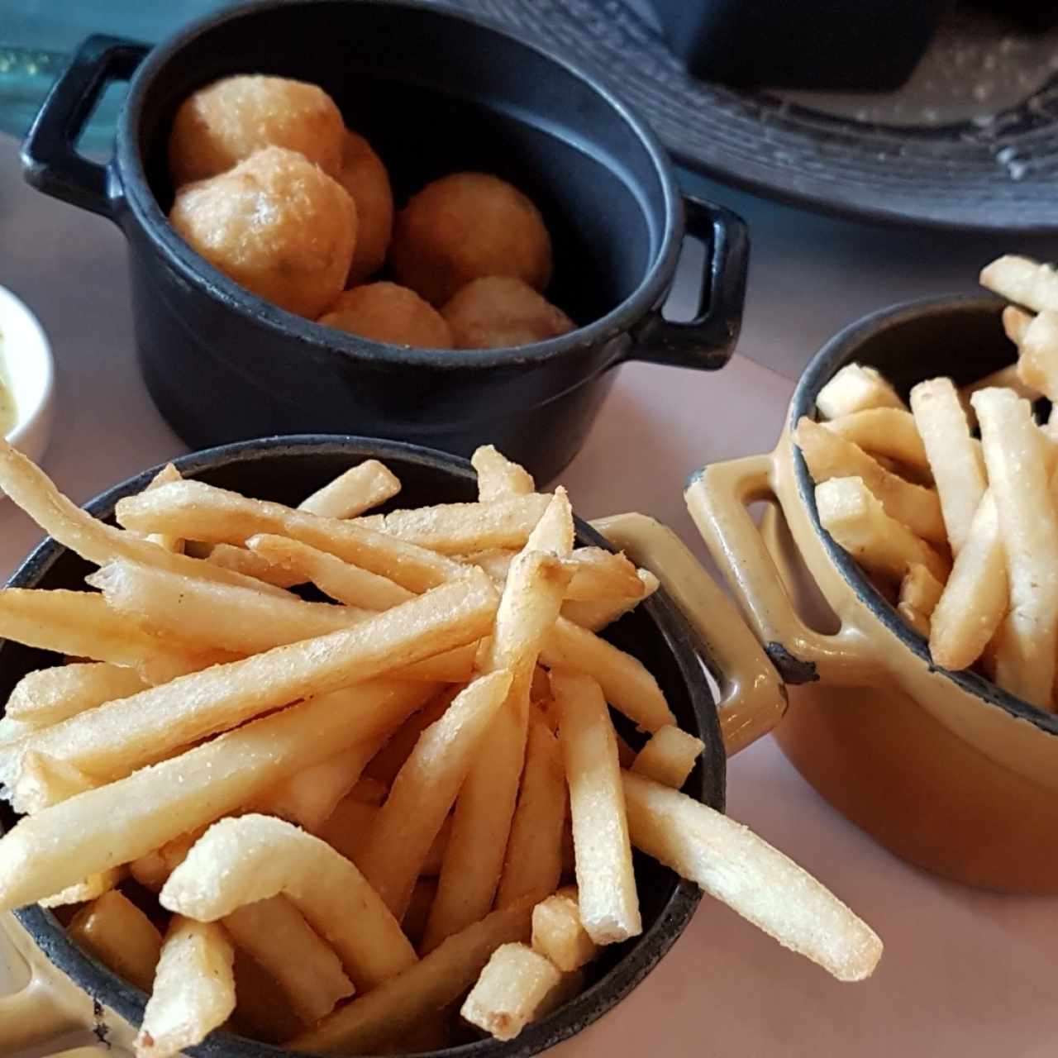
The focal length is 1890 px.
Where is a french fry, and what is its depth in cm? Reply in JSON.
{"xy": [506, 727], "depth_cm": 23.8}
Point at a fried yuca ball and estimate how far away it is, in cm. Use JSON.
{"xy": [273, 227], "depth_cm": 31.0}
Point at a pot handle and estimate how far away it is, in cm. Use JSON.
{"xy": [710, 624], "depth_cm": 28.3}
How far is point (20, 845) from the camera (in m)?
0.214
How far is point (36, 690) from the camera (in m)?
0.235
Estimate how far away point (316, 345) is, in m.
0.292
